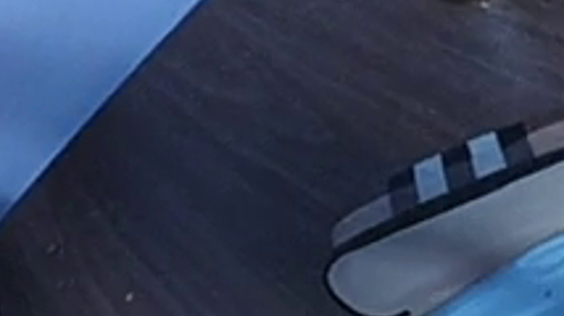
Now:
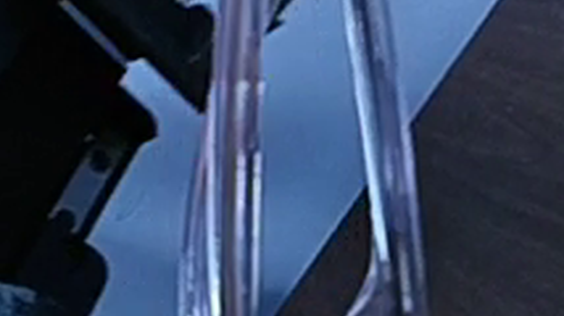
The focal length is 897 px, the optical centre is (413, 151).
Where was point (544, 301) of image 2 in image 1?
[255, 247]
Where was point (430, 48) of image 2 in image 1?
out of view
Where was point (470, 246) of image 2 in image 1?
[193, 182]
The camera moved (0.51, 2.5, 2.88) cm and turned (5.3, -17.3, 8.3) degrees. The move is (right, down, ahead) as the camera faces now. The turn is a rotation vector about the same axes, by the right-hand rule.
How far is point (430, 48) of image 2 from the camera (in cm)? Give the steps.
Same point in image 1: out of view, so can't triangulate
Estimated depth ≈ 82.8 cm
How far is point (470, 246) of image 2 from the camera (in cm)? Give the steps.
Same point in image 1: (193, 182)
Lens distortion: small
Without the rotation = (193, 182) rotated by (-5.3, 17.3, -8.3) degrees = (479, 276)
Parallax in y = 276 − 246 = 30 px
Pixels from centre = 276 − 151 = 125 px
Depth = (focal length × move down − pixels from centre × move ahead) / parallax = (897 × 2.5 − 125 × 2.88) / 30 = (2242.5 − 360) / 30 = 1882.5 / 30 = 62.8 cm
